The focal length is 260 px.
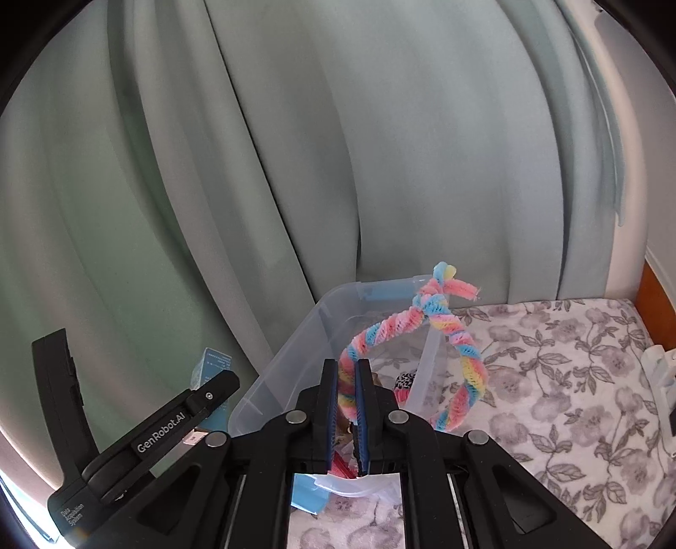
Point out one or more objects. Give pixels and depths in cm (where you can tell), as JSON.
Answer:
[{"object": "pipe-cleaner twist", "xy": [423, 317]}, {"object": "box", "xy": [213, 368], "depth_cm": 20.9}, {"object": "container", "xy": [296, 351], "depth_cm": 36.8}, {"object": "green curtain", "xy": [296, 148], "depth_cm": 36.2}]

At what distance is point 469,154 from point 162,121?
434mm

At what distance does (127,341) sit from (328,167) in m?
0.42

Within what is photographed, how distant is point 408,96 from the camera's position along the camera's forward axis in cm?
27.1

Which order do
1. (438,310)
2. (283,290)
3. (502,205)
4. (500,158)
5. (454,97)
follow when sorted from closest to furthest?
1. (438,310)
2. (454,97)
3. (500,158)
4. (502,205)
5. (283,290)

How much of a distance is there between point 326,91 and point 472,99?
0.22 metres

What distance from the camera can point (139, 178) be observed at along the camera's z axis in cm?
25.1

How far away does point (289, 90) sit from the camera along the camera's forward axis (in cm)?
30.6

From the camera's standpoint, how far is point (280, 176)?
0.39m

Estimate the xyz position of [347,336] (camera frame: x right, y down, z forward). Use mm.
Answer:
(9, 71, 475)

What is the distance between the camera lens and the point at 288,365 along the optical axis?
35.2 centimetres

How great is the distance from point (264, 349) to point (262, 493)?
0.36 meters

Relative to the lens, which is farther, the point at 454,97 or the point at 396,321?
the point at 454,97

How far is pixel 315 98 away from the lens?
313 mm

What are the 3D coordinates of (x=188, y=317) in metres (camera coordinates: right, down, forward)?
(-0.244, 0.032, 0.359)

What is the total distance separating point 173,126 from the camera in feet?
0.77

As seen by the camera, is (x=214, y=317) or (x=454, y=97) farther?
(x=214, y=317)

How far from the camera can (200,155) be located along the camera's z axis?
0.29 m
